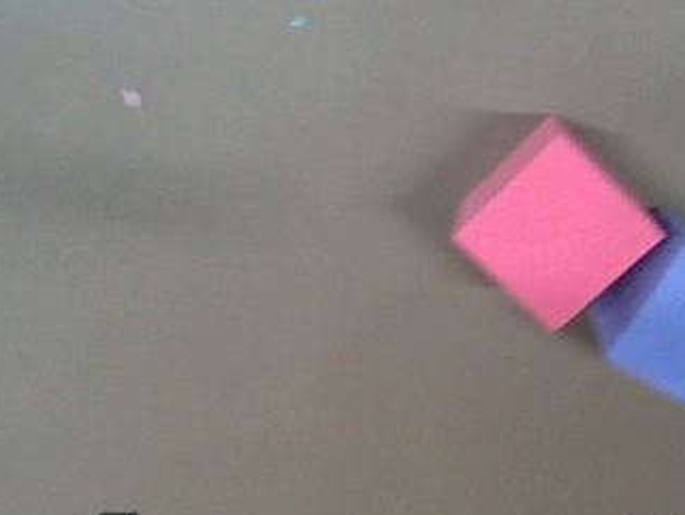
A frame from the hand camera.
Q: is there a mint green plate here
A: nope
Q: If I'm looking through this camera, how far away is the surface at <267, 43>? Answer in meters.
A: 0.383 m
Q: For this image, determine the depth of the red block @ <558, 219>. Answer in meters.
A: 0.321 m
